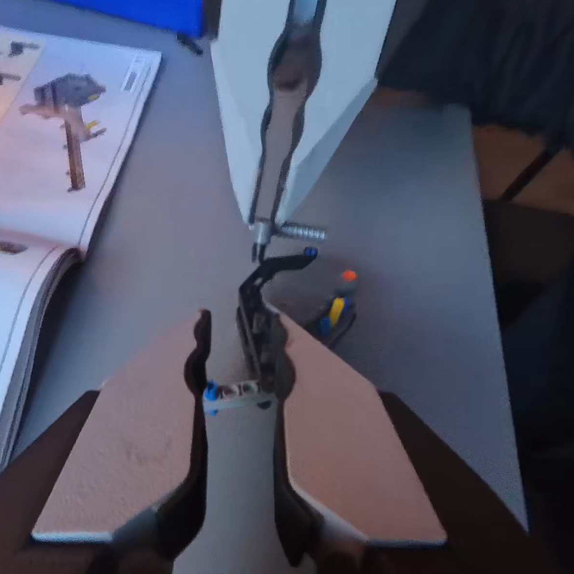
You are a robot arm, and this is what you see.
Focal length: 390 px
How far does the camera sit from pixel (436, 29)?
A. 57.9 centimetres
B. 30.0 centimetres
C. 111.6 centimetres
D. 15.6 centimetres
B

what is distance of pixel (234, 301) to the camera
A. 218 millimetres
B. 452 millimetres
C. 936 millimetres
A

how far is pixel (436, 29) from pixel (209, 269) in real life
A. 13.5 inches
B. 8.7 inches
B

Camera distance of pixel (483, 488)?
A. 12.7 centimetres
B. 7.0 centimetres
B

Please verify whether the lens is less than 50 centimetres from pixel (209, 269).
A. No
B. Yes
B

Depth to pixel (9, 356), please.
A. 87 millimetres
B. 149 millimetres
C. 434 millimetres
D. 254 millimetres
B

